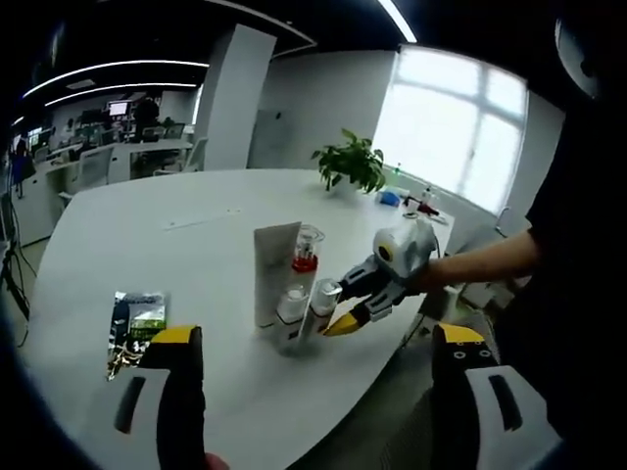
### How far off is the spot at [413, 276] from whoever took this picture?
A) 0.4 metres B) 0.3 metres
B

### How far off is the spot at [373, 108] from whoever took this picture?
A) 2.3 metres B) 1.4 metres
A

### How far off is the spot at [307, 95] from whoever took this picture?
A) 2.8 metres B) 1.5 metres
A

### How far off is the spot at [438, 269] from whoever took this picture?
A) 0.3 metres B) 0.6 metres C) 1.1 metres D) 0.1 metres
A

### How far off is the spot at [344, 63] from whoever took this picture?
A) 4.9 metres B) 1.0 metres C) 2.3 metres
C

### How far off is the spot at [300, 155] from whoever took this picture?
A) 0.7 metres B) 1.5 metres C) 3.1 metres
C

